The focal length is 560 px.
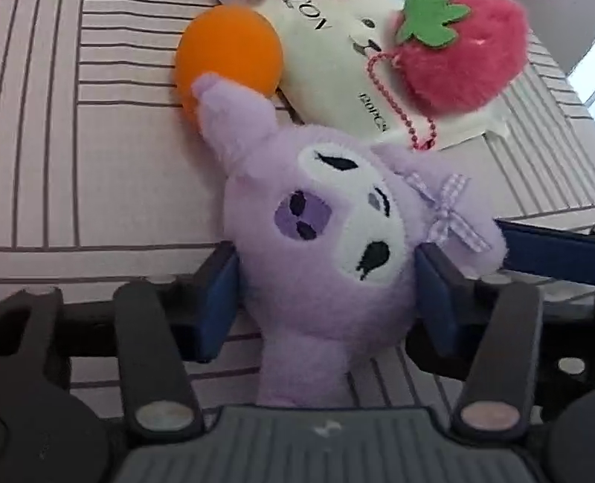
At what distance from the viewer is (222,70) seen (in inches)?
7.17

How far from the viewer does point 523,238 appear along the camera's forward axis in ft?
0.603

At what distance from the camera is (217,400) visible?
0.508ft

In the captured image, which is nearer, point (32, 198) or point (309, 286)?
point (309, 286)

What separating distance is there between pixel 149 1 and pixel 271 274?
154 millimetres

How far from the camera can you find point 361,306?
5.65 inches

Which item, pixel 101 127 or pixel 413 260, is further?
pixel 101 127

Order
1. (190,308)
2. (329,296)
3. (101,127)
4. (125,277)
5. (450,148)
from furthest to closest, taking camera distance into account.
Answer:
(450,148) > (101,127) > (125,277) > (329,296) > (190,308)

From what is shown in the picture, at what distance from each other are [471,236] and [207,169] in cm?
9.3

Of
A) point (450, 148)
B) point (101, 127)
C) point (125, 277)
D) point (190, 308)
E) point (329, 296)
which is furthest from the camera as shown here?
point (450, 148)

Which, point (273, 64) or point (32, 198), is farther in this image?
point (273, 64)

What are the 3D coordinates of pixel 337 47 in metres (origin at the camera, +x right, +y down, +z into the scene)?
(0.016, -0.080, 0.219)

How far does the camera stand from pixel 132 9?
8.78 inches

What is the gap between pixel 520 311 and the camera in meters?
0.094

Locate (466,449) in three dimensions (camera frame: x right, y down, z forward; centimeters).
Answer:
(1.8, 2.4, 5.7)

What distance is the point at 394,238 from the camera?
5.90 inches

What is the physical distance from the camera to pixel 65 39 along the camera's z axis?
0.203 metres

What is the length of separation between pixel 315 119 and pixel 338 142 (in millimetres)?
47

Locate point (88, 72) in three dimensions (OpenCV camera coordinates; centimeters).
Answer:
(-8.2, -6.3, 19.8)

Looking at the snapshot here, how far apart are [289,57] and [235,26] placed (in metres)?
0.035

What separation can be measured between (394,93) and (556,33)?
29.89 inches

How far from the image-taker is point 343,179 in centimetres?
15.3

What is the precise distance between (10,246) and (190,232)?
5.9 centimetres
